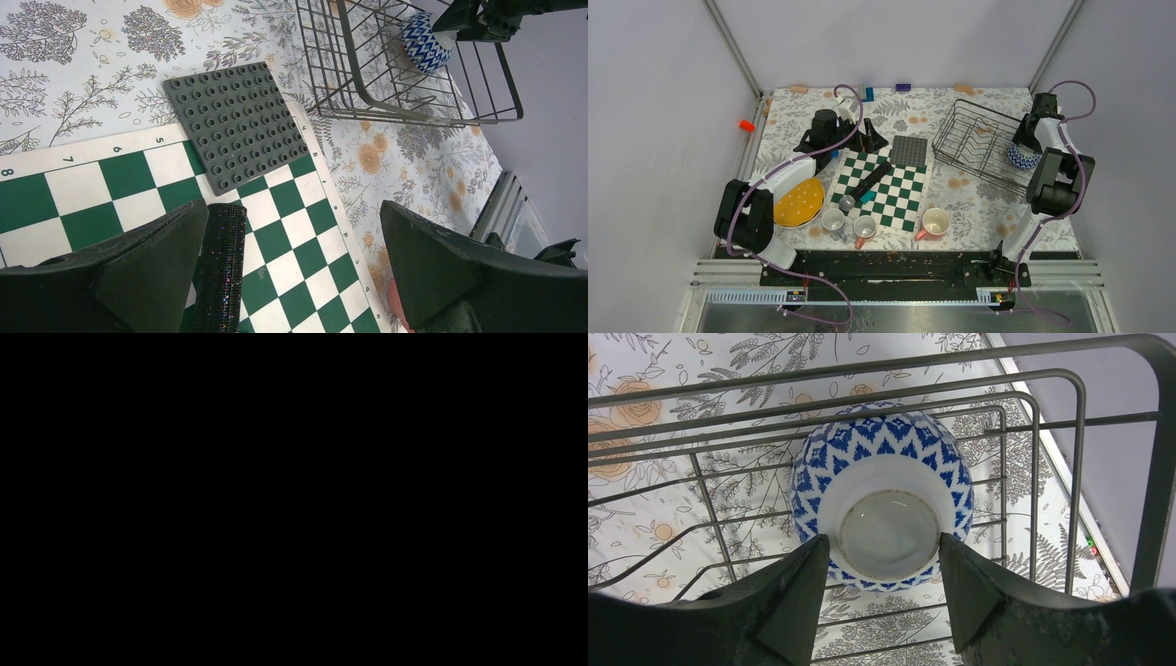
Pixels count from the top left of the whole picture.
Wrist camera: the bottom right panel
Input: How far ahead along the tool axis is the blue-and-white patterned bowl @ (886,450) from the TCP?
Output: I'd say 28 mm.
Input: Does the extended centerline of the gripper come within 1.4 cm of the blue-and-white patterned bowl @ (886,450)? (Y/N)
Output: N.
